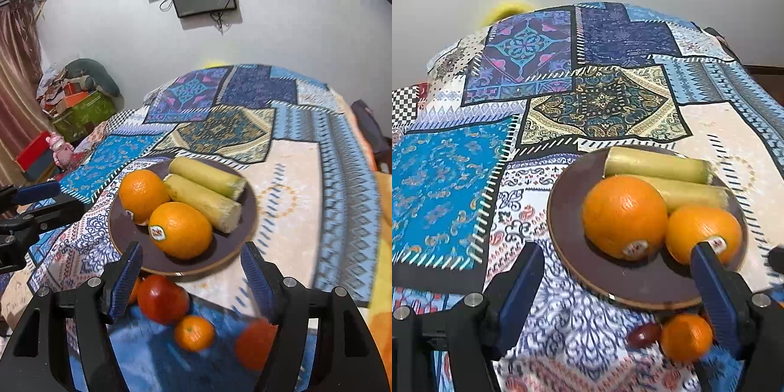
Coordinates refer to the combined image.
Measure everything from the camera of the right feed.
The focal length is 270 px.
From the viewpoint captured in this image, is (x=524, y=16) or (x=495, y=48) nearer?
(x=495, y=48)

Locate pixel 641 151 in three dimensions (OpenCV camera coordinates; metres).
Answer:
(0.055, -0.047, 0.272)

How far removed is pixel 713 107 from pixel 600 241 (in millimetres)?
303

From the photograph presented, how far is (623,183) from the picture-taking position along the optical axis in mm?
198

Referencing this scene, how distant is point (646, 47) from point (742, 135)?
0.893 ft

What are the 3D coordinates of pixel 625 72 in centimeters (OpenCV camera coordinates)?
(6.1, -21.1, 42.3)

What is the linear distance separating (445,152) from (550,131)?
0.531ft

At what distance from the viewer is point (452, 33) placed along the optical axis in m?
1.035

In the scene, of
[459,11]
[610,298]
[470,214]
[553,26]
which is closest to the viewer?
[610,298]

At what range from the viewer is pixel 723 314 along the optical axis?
7.1 cm

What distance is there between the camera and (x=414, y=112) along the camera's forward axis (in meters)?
0.661

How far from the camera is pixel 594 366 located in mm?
164

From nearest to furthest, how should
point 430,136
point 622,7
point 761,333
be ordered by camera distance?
point 761,333 < point 430,136 < point 622,7

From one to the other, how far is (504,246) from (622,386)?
15.6cm

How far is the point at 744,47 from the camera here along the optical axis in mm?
1430

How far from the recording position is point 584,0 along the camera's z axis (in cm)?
107.4

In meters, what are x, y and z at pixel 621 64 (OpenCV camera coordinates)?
(0.056, -0.234, 0.433)

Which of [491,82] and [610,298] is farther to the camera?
[491,82]

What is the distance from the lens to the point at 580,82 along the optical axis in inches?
16.51

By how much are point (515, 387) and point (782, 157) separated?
1.219ft

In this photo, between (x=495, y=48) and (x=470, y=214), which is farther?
(x=495, y=48)

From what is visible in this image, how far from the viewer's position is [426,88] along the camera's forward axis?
0.669 meters

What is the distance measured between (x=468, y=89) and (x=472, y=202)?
0.264m
